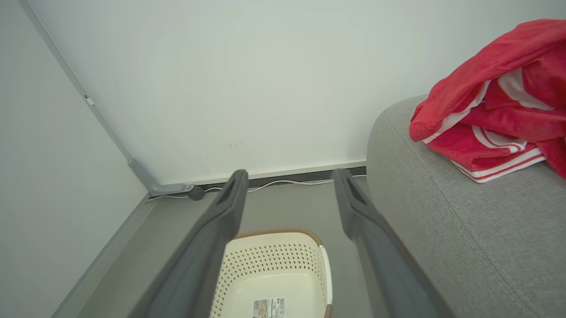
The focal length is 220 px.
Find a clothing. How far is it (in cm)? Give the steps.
Location: (482, 110)
Edge pixels: (487, 45), (487, 180)
Span in the image = 180 − 45 = 135 px
Actual span ≈ 14.8 cm
Depth = focal length × actual span / span in the image = 220 × 14.8 / 135 = 24.1 cm
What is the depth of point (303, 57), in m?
0.553
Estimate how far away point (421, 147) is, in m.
0.328
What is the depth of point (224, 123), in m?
0.682
